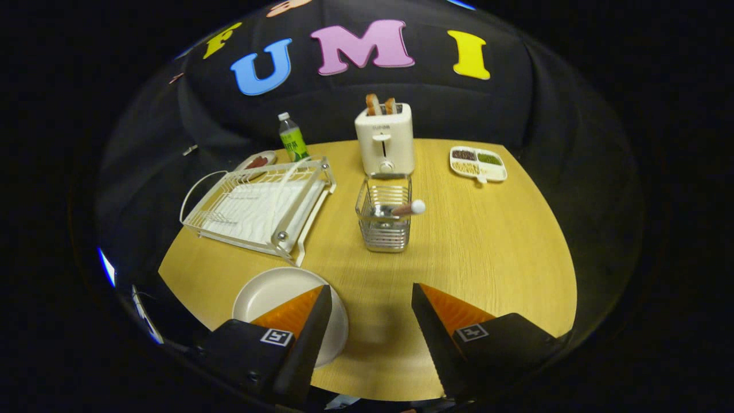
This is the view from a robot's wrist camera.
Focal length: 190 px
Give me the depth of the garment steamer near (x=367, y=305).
I can't see the garment steamer here.

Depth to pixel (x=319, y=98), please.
Approximately 562 millimeters.

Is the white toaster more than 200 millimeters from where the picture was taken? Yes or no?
Yes.

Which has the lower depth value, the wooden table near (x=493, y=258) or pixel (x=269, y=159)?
The wooden table near (x=493, y=258).

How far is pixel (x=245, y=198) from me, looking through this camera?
Approximately 458 millimeters.

